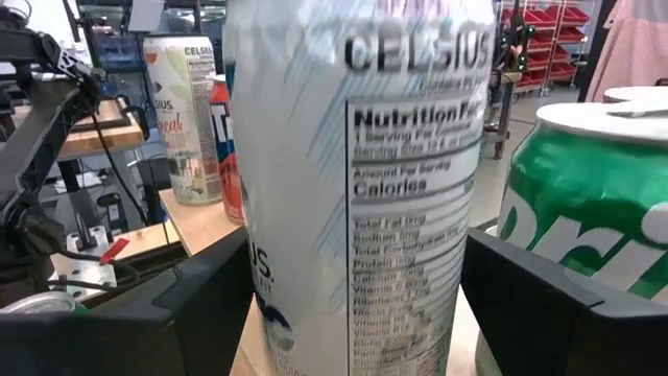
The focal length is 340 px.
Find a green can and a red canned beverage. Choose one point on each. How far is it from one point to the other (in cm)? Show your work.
Green can: at (582, 215), depth ≈ 9.5 cm
Red canned beverage: at (221, 120), depth ≈ 26.1 cm
Gap across the image ≈ 16.6 cm
Depth gap = 26.1 - 9.5 = 16.6 cm
Total distance = √(gap across the image² + depth gap²) = √(16.6² + 16.6²) = 23.5 cm
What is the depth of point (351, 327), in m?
0.075
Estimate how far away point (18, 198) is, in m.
0.341
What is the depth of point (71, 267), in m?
0.444
